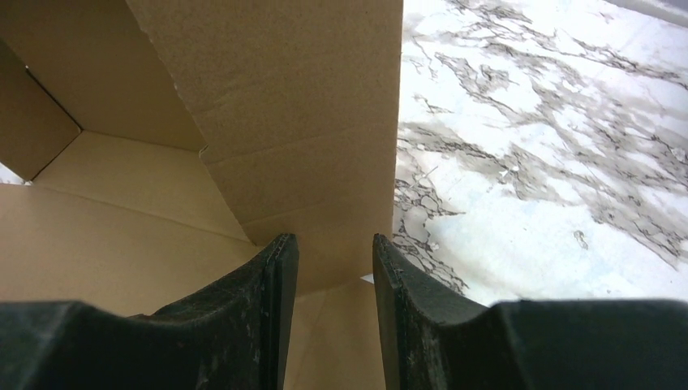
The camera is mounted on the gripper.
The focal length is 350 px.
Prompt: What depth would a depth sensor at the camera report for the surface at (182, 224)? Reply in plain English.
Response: Measured from the camera, the surface at (182, 224) is 0.231 metres away.

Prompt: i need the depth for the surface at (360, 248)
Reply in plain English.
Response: The surface at (360, 248) has a depth from the camera of 0.168 metres.

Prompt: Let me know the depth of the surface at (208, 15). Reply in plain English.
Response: The range from the camera to the surface at (208, 15) is 0.078 metres.

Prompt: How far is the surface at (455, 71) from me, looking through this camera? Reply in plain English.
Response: The distance from the camera to the surface at (455, 71) is 0.299 metres.

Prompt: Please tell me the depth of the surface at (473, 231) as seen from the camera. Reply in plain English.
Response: Seen from the camera, the surface at (473, 231) lies at a depth of 0.220 metres.

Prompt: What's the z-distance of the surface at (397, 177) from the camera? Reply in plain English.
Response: The camera is separated from the surface at (397, 177) by 0.247 metres.

